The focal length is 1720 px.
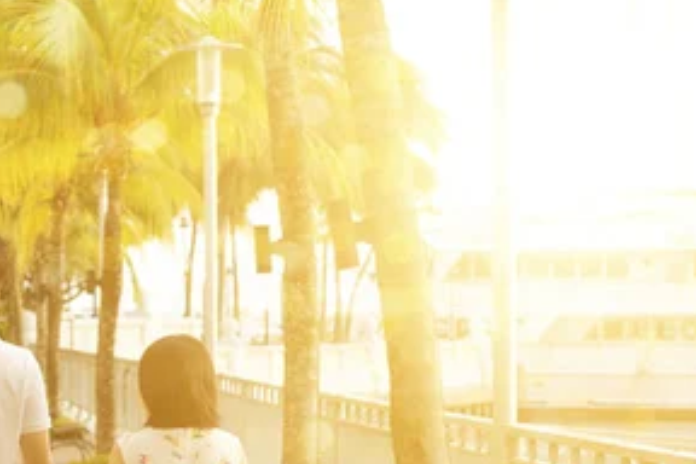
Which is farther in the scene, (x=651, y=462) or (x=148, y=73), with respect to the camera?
(x=148, y=73)

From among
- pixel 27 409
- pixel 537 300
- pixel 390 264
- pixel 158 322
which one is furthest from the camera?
pixel 537 300

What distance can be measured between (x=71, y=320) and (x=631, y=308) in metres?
17.7

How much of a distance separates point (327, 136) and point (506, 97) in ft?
126

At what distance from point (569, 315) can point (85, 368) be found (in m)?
25.9

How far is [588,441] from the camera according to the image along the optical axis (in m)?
7.90

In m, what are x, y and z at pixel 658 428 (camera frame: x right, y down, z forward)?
(9.33, 5.94, 52.09)

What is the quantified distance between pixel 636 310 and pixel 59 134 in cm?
3357

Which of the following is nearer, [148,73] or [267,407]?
[267,407]

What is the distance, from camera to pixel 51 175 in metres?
27.4

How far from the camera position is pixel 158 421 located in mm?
4785

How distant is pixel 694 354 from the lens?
53604mm

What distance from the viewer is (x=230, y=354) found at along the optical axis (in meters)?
35.8

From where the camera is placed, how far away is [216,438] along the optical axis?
477 cm

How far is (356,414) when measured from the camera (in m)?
12.1

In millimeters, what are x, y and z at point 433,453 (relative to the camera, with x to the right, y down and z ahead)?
(358, 924, 7180)

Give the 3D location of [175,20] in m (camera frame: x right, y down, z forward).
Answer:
(-2.33, -2.85, 23.18)

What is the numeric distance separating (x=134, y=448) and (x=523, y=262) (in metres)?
51.9

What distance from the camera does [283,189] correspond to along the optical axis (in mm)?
11514

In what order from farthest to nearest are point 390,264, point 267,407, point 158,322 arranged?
point 158,322
point 267,407
point 390,264

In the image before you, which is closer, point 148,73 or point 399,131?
point 399,131

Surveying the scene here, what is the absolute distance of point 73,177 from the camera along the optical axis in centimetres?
2993

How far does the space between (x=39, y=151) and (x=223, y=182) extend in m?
32.4
